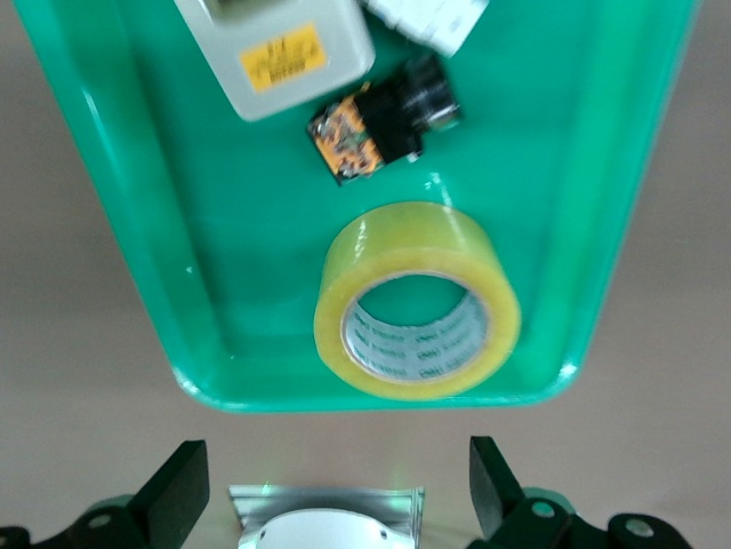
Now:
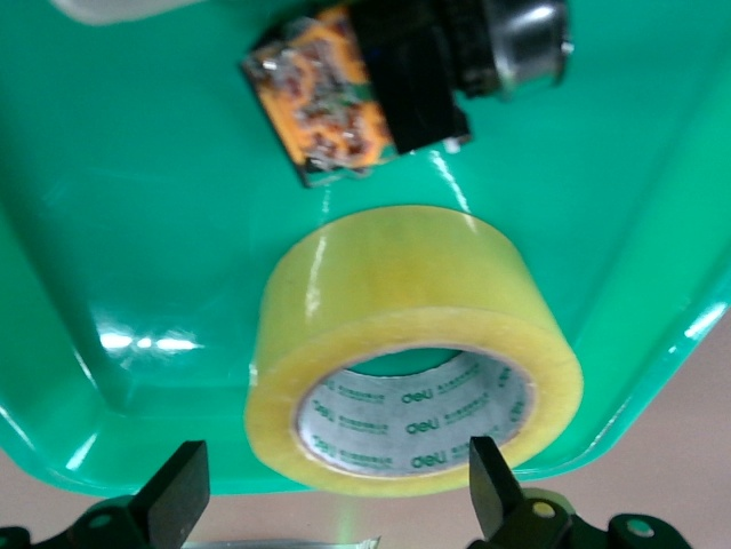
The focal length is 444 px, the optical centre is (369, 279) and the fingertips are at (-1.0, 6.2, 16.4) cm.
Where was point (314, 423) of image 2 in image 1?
[355, 339]
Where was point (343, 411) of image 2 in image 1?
[374, 342]
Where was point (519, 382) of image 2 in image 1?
[476, 302]
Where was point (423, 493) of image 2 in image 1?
[429, 399]
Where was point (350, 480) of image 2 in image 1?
[378, 383]
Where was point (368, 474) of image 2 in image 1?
[390, 379]
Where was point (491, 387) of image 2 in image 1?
[471, 322]
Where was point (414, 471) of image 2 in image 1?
[421, 379]
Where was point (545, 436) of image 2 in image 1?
[503, 347]
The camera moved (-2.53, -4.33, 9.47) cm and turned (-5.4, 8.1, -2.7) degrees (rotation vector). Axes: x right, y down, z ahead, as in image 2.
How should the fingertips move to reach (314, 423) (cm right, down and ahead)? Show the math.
Same point in image 1: (355, 339)
Lens distortion: small
Corrected for the turn = (355, 339) rotated by (5.4, -8.1, 2.7) degrees = (290, 295)
Disparity in y = 295 - 423 = -128 px
Pixels from centre = 295 - 279 = 16 px
Depth = (focal length · move down - pixels from centre · move ahead) / disparity = (444 · (-4.33) - 16 · 9.47) / (-128) = (-1922.52 - 151.52) / (-128) = -2074.04 / (-128) = 16.2 cm
Right of the camera = (x - centre x) · depth / focal length = (314 - 369) · 16.2 / 444 = -2.0 cm
Down from the camera = (y - centre y) · depth / focal length = (423 - 279) · 16.2 / 444 = 5.3 cm
Offset = (right, down, depth) - fingertips = (-2.0, 5.3, 16.2) - (-1.0, 6.2, 16.4) = (-1.0, -0.9, -0.2) cm
Would closing now pinch that exact spot? yes
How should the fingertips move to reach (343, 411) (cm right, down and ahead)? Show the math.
Same point in image 1: (374, 342)
Lens distortion: small
Corrected for the turn = (374, 342) rotated by (5.4, -8.1, 2.7) degrees = (309, 299)
Disparity in y = 299 - 411 = -112 px
Pixels from centre = 299 - 279 = 20 px
Depth = (focal length · move down - pixels from centre · move ahead) / disparity = (444 · (-4.33) - 20 · 9.47) / (-112) = (-1922.52 - 189.4) / (-112) = -2111.92 / (-112) = 18.9 cm
Right of the camera = (x - centre x) · depth / focal length = (343 - 369) · 18.9 / 444 = -1.1 cm
Down from the camera = (y - centre y) · depth / focal length = (411 - 279) · 18.9 / 444 = 5.6 cm
Offset = (right, down, depth) - fingertips = (-1.1, 5.6, 18.9) - (-1.0, 6.2, 16.4) = (-0.1, -0.6, 2.5) cm
Would closing now pinch that exact spot? no
